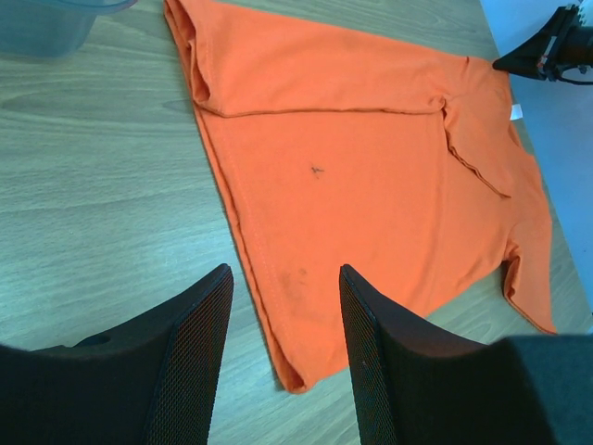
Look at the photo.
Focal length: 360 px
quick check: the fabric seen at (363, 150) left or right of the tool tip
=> Right.
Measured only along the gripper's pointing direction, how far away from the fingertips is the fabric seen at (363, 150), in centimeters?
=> The fabric seen at (363, 150) is 22.8 centimeters ahead.
